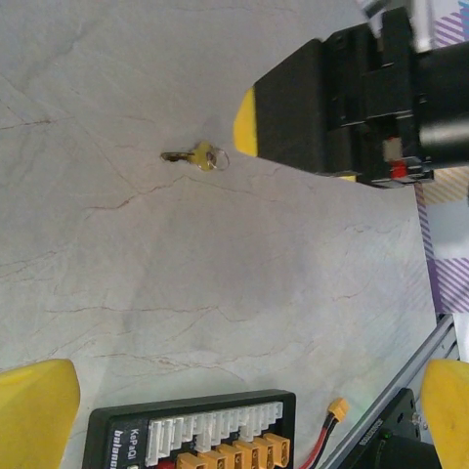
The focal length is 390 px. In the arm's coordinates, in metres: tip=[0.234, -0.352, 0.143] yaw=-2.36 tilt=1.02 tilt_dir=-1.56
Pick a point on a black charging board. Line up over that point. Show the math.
Black charging board: at (193, 436)
Where the gripper would land: (46, 351)
Offset right in the image ≈ 0.078 m
Offset up in the image ≈ -0.049 m
Image right, in the arm's axes = (cos(yaw), sin(yaw)) = (cos(-2.36), sin(-2.36)) = (-0.710, -0.704)
Image up, in the arm's axes = (-sin(yaw), cos(yaw)) = (0.704, -0.710)
Move = offset right × image right + offset up × image up = 0.078 × (-0.710, -0.704) + (-0.049) × (0.704, -0.710) = (-0.090, -0.020) m
Goal = tip + move = (0.234, -0.352) + (-0.090, -0.020) = (0.144, -0.372) m
Distance to move = √((-0.090)² + (-0.020)²) = 0.092 m
Lined up before the move (within 0.02 m)? 0.092 ≥ 0.02, so no
